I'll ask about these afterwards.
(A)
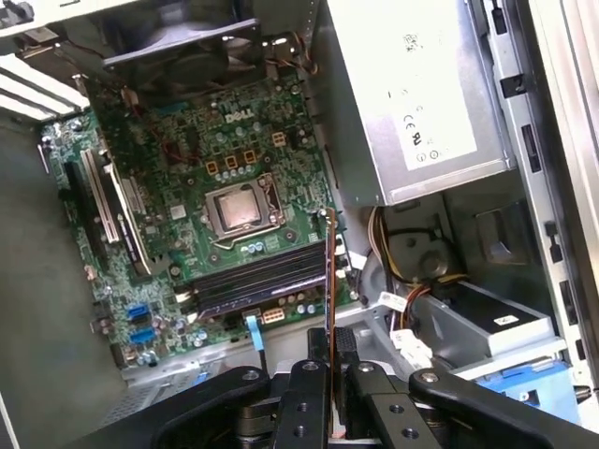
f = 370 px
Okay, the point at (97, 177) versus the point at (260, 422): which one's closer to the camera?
The point at (260, 422), by the look of it.

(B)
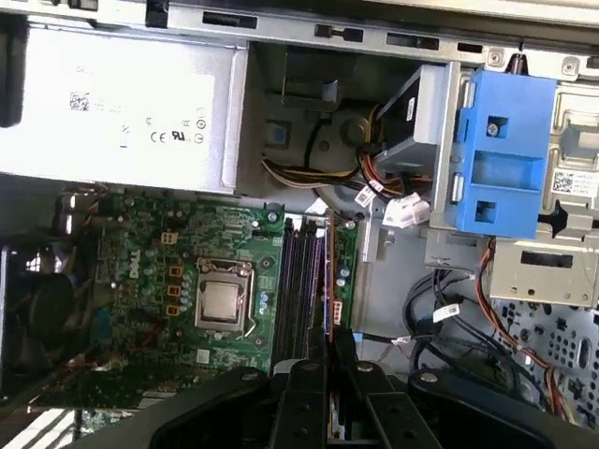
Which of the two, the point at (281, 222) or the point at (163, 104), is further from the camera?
The point at (281, 222) is further away.

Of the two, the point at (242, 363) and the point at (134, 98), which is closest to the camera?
The point at (134, 98) is closer to the camera.

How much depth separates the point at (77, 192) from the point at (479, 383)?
Around 0.053 meters, I think.

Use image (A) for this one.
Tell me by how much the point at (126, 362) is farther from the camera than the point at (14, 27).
About 0.168 meters further away.

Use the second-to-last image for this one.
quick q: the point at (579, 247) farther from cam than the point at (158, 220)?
Nope

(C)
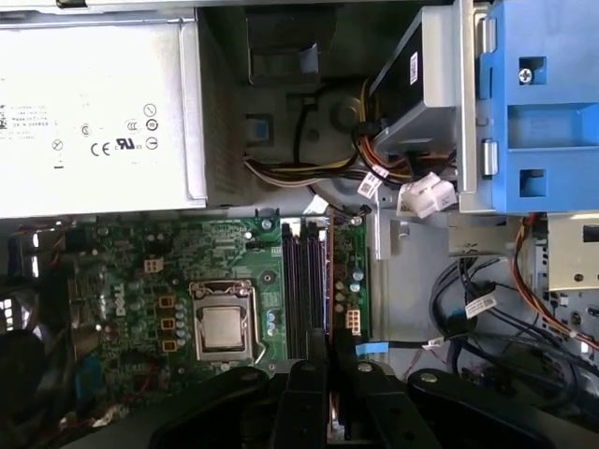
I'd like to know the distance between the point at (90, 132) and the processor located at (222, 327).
approx 0.191 meters

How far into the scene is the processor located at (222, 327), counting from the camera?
Maybe 0.298 meters.

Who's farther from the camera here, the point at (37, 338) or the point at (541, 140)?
The point at (37, 338).

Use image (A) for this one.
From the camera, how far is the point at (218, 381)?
Roughly 0.105 meters from the viewpoint.

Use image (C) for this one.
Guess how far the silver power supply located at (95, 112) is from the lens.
Roughly 0.152 meters from the viewpoint.

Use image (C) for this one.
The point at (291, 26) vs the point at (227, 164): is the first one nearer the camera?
Yep

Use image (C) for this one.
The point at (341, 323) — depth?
I'd estimate 0.295 meters.

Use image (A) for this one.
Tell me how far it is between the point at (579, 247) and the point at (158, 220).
Approximately 0.304 meters.

